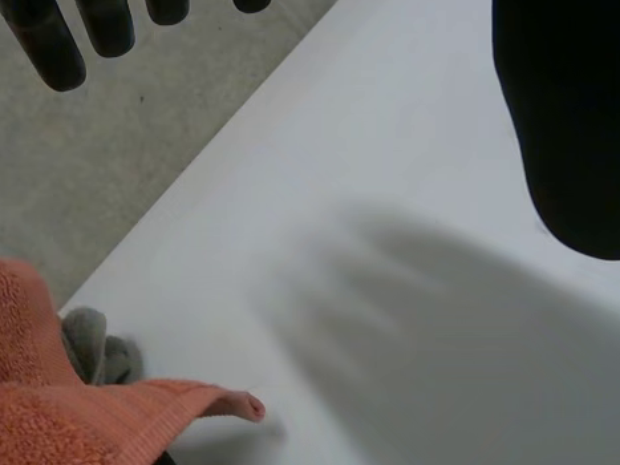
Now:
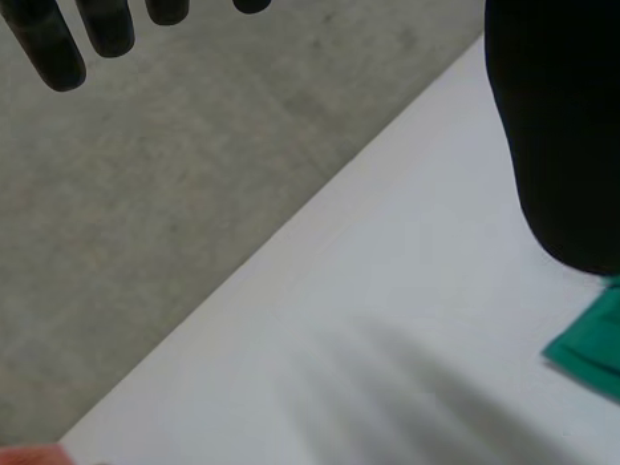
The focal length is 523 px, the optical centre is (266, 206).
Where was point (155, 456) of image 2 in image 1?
[141, 309]
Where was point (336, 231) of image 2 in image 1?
[314, 76]
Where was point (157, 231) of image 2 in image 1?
[123, 101]
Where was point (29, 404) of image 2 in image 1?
hidden
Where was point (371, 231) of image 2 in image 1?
[350, 65]
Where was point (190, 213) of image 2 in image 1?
[157, 79]
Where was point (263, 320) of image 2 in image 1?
[242, 170]
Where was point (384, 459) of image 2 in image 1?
[378, 243]
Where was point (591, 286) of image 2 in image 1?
hidden
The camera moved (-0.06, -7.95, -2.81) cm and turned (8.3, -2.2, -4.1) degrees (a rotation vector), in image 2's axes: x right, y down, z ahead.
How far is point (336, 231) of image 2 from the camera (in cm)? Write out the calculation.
In image 1: (314, 76)
Lens distortion: small
Without the rotation = (314, 76) rotated by (-8.3, 2.2, 4.1) degrees = (339, 158)
Parallax in y = 158 - 231 = -73 px
Pixels from centre = 158 - 206 = -48 px
Depth = (focal length * move down - pixels from centre * move ahead) / parallax = (523 * (-7.95) - (-48) * (-2.81)) / (-73) = (-4157.85 - 134.88) / (-73) = -4292.73 / (-73) = 58.8 cm
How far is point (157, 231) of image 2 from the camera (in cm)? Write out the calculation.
In image 1: (123, 101)
Lens distortion: small
Without the rotation = (123, 101) rotated by (-8.3, 2.2, 4.1) degrees = (152, 170)
Parallax in y = 170 - 231 = -61 px
Pixels from centre = 170 - 206 = -36 px
Depth = (focal length * move down - pixels from centre * move ahead) / parallax = (523 * (-7.95) - (-36) * (-2.81)) / (-61) = (-4157.85 - 101.16) / (-61) = -4259.01 / (-61) = 69.8 cm
